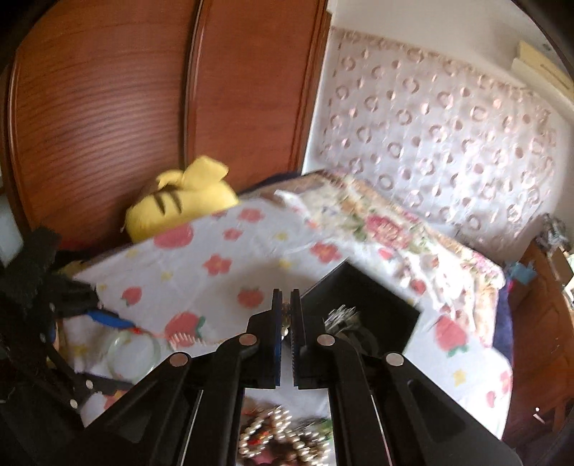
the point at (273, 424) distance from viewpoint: 5.8 in
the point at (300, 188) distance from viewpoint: 44.9 in
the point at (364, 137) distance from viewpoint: 71.8 in
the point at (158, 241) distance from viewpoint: 13.6 in
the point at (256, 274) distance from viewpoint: 12.9 in
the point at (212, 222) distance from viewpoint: 16.3 in
